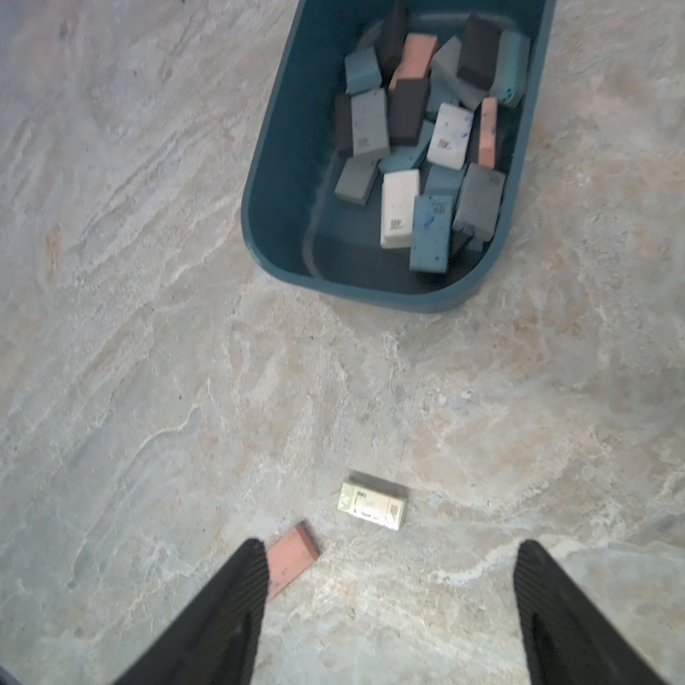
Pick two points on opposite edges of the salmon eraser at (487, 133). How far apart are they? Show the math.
True span ≈ 4.8 cm
Opposite edges: (486, 167), (489, 97)
Span in the image = √((489 - 486)² + (167 - 97)²) = 70 px
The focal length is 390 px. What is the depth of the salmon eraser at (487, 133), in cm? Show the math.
Distance = focal length · true span / span in the image = 390 · 4.8 / 70 = 26.7 cm
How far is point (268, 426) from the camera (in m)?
0.282
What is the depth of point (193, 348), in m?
0.311
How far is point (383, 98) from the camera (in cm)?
27.2
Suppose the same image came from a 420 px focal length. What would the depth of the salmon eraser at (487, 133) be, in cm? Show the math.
Distance = focal length · true span / span in the image = 420 · 4.8 / 70 = 28.8 cm
